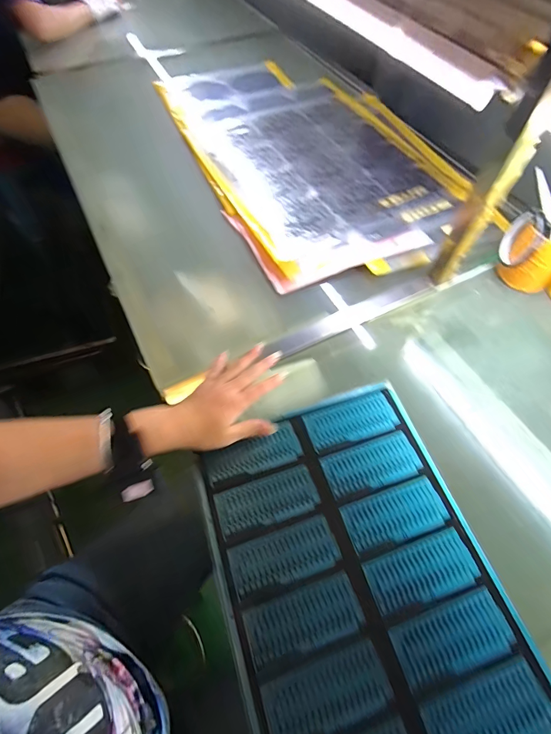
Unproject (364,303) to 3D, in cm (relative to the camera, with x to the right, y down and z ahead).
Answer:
(14.8, -10.5, 60.4)

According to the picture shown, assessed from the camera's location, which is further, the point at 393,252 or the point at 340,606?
the point at 393,252

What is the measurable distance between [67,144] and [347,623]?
4.164ft

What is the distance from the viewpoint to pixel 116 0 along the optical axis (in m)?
1.15

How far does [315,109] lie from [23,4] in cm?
88.0

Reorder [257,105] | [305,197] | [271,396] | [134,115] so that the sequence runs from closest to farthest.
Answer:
[271,396] → [305,197] → [257,105] → [134,115]

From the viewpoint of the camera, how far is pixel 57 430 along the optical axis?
363 mm

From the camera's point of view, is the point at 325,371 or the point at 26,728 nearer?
the point at 26,728

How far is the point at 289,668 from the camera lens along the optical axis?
1.211 feet

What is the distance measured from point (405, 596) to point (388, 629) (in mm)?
38

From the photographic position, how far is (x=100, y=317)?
1.59m

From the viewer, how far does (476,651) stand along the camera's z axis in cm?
37.7

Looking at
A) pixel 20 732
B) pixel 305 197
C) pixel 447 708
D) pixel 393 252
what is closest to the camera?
pixel 20 732

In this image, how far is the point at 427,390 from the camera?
0.53 metres

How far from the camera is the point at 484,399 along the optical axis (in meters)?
0.51

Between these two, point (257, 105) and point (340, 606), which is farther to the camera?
point (257, 105)

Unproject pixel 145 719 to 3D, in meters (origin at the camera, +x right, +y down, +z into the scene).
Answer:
(-0.130, 0.352, 0.363)

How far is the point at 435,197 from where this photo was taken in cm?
73.4

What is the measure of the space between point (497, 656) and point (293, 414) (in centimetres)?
33.7

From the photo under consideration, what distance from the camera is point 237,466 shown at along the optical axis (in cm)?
46.8

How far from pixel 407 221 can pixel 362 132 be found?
342 mm

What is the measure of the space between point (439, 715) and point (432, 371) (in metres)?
0.39

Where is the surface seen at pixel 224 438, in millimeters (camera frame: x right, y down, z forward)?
(-65, 90, 456)
